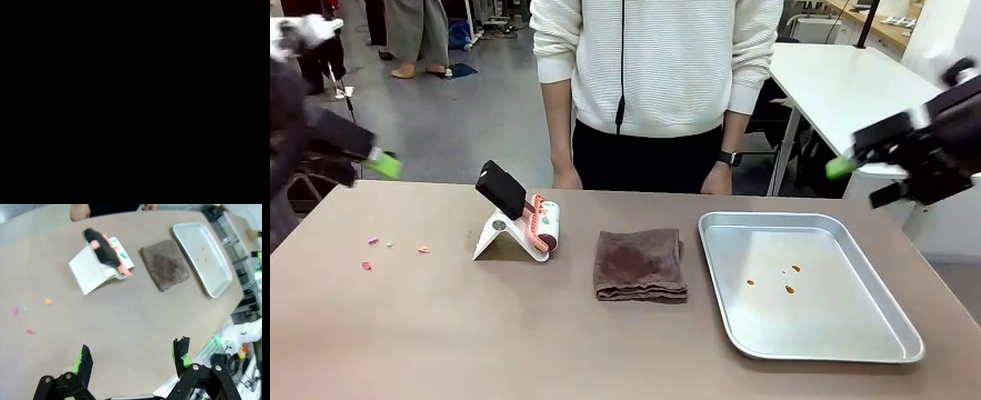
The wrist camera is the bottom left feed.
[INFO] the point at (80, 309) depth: 0.36 m
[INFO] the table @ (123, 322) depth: 0.41 m
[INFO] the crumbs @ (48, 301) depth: 0.33 m
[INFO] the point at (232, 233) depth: 2.88 m
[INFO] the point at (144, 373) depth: 0.40 m
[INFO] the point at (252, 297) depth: 1.58 m
